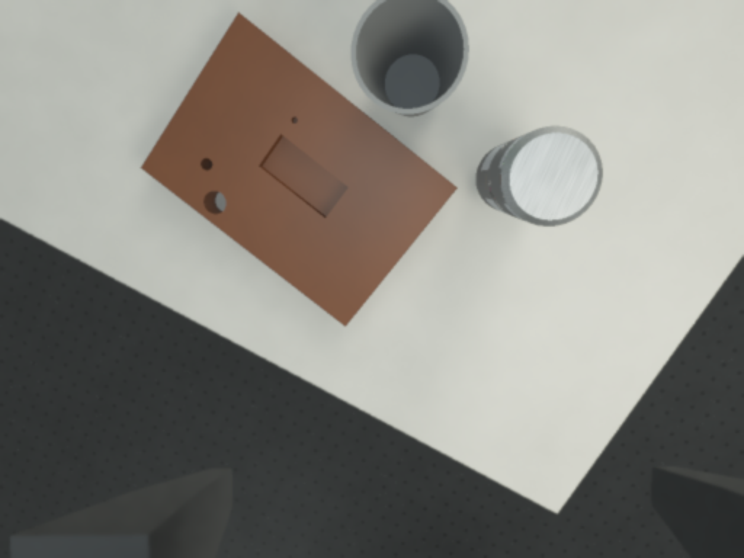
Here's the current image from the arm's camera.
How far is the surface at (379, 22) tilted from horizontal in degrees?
84°
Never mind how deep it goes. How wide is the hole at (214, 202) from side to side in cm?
2 cm
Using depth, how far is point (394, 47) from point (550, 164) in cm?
16 cm
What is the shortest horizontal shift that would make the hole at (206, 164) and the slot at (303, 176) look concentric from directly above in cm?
8 cm
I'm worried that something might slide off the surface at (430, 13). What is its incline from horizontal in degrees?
84°
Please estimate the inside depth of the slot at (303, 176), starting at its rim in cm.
1 cm
